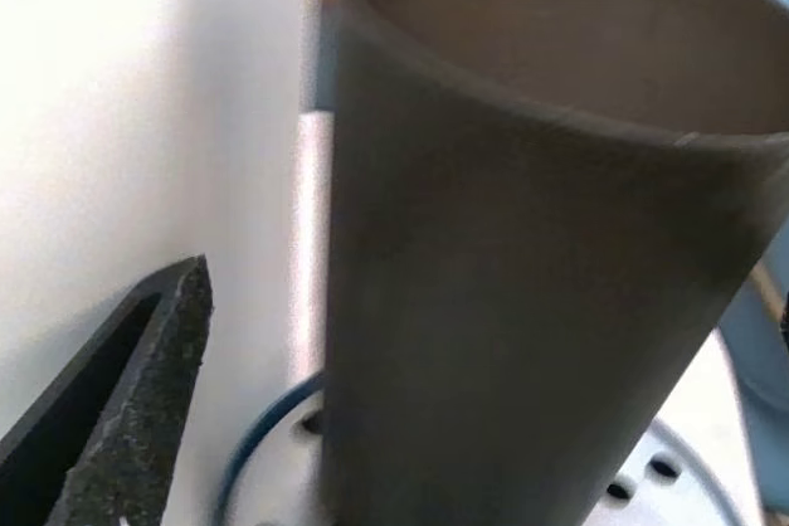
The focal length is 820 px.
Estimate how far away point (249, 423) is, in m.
0.200
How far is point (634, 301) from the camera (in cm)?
12.1
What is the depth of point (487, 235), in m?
0.115
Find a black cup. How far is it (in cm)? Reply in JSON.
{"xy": [578, 259], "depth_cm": 11.4}
